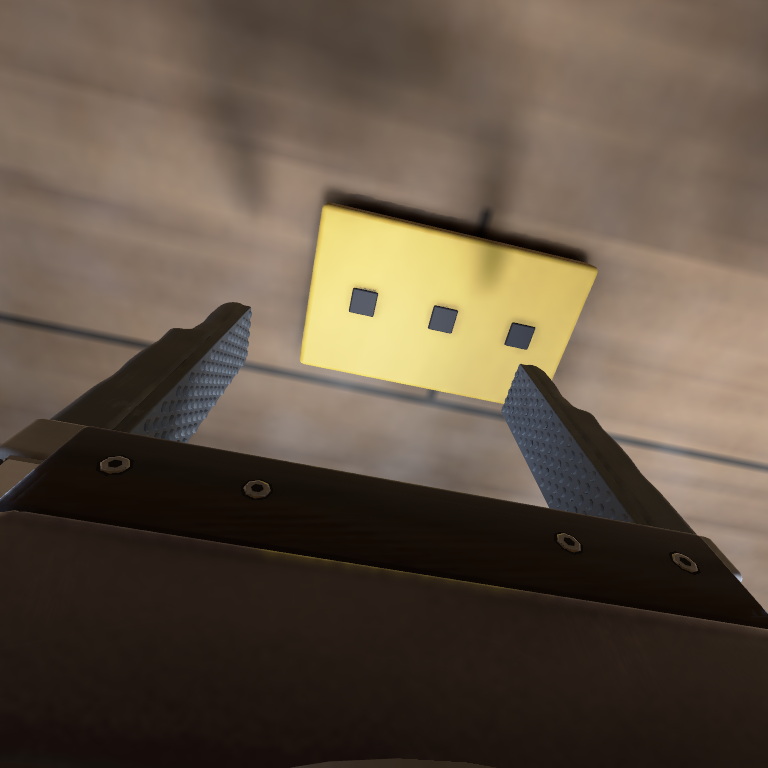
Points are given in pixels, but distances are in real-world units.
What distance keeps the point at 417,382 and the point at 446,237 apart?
3.30 inches

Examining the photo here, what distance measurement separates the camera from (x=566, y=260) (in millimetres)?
236

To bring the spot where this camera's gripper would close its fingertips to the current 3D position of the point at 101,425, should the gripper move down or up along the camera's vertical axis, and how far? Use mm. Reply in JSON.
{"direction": "down", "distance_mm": 18}

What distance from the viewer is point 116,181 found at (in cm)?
23.1

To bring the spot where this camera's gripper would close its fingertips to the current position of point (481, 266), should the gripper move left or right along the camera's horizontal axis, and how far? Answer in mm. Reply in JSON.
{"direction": "right", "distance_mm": 52}

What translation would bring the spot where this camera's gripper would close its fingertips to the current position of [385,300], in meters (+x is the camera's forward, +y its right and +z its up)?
(0.058, 0.001, 0.036)

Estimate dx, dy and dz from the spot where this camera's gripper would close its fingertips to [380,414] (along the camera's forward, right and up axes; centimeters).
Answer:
(10.6, -0.2, -2.9)

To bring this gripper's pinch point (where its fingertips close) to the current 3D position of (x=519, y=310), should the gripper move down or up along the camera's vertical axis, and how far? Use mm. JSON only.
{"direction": "up", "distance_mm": 31}

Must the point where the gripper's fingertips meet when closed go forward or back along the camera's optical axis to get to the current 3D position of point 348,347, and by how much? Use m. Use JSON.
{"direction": "forward", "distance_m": 0.070}

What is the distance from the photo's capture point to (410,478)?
0.314 m

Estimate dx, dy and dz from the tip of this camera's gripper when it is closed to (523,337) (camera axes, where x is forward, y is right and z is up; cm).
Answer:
(6.5, 7.9, 1.7)

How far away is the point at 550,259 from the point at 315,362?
141 millimetres

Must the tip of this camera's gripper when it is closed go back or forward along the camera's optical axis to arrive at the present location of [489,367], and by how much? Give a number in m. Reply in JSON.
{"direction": "forward", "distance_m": 0.075}

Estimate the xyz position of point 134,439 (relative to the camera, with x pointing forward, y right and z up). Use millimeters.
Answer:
(71, -40, -9)

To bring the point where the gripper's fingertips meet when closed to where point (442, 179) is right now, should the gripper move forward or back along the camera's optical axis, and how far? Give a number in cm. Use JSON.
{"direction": "forward", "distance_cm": 4.6}

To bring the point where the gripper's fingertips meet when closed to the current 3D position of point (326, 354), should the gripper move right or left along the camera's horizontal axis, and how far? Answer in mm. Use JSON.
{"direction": "left", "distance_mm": 33}

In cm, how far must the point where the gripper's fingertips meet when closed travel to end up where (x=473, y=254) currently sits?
8.9

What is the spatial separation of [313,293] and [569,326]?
14.4 cm

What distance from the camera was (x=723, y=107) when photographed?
0.217m

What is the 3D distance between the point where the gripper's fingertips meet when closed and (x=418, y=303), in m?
0.071
